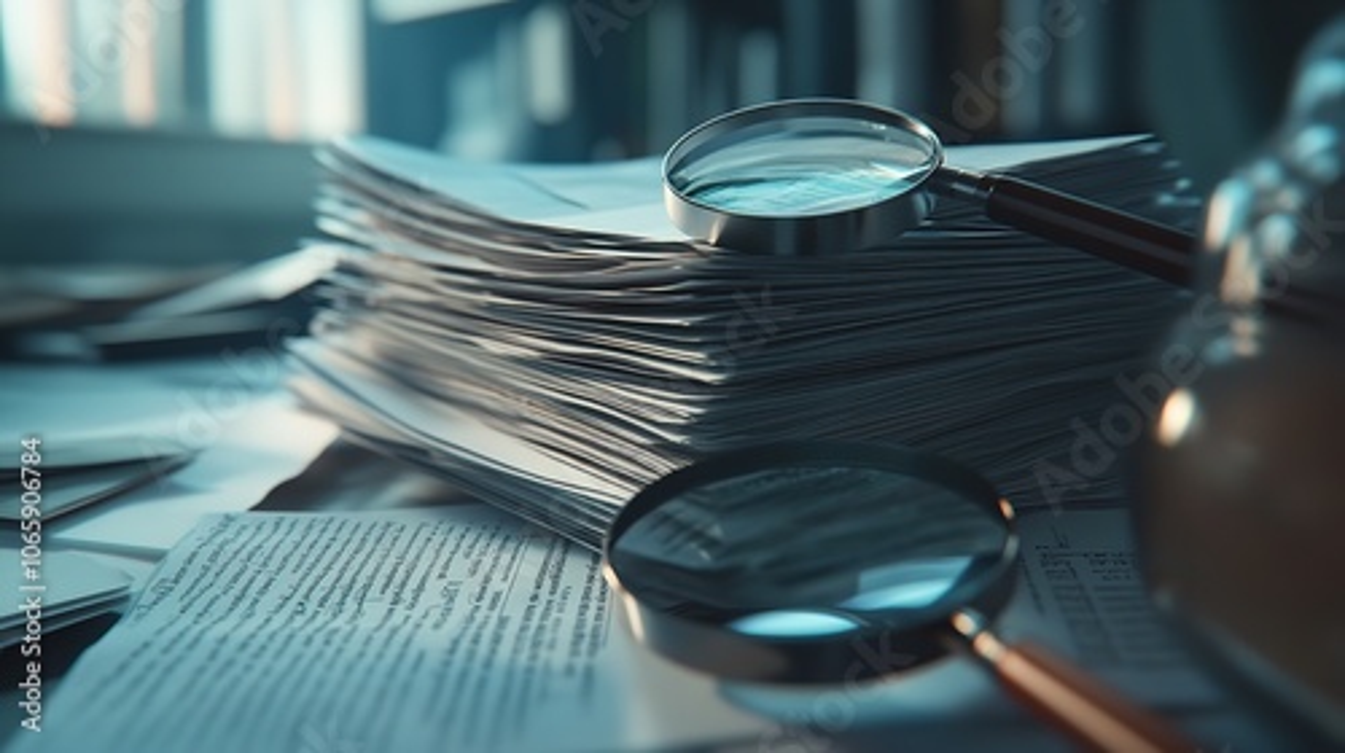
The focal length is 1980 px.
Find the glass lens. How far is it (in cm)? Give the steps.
Position in the image: (813, 549)
Edges: (611, 558), (1007, 544)
Apparent span = √((1007 − 611)² + (558 − 544)²) = 396 px
Physical span ≈ 10.5 cm
Depth = focal length × physical span ÷ apparent span = 1980 × 10.5 ÷ 396 = 52.5 cm
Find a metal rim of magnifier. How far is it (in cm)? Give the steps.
Position in the image: (840, 646)
Edges: (620, 592), (1012, 560)
Apparent span = √((1012 − 620)² + (592 − 560)²) = 393 px
Physical span ≈ 9.8 cm
Depth = focal length × physical span ÷ apparent span = 1980 × 9.8 ÷ 393 = 49.4 cm
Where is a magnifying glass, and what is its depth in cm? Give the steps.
Position in the image: (870, 186)
Edges: (665, 160), (1193, 240)
Apparent span = √((1193 − 665)² + (240 − 160)²) = 534 px
Physical span ≈ 15.9 cm
Depth = focal length × physical span ÷ apparent span = 1980 × 15.9 ÷ 534 = 59.0 cm
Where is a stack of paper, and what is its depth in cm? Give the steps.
Position in the image: (714, 334)
Edges: (318, 326), (1158, 334)
Apparent span = √((1158 − 318)² + (334 − 326)²) = 840 px
Physical span ≈ 25.8 cm
Depth = focal length × physical span ÷ apparent span = 1980 × 25.8 ÷ 840 = 60.8 cm
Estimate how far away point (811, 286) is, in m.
0.580
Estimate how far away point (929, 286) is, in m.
0.587
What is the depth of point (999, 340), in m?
0.598
